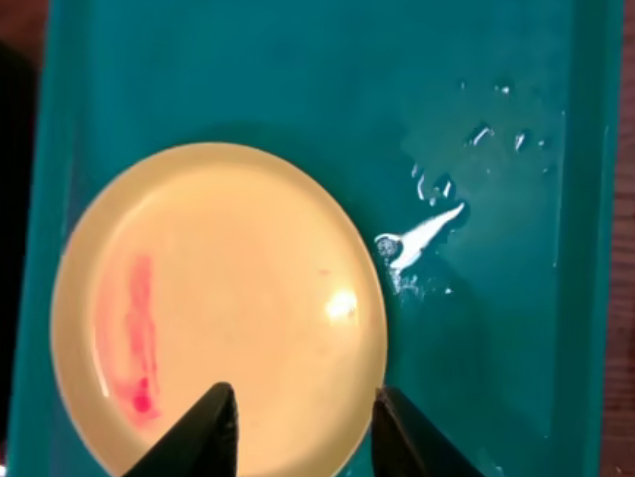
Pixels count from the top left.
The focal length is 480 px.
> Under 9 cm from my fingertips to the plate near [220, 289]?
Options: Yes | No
No
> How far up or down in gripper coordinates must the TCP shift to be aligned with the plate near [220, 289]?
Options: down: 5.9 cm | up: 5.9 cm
down: 5.9 cm
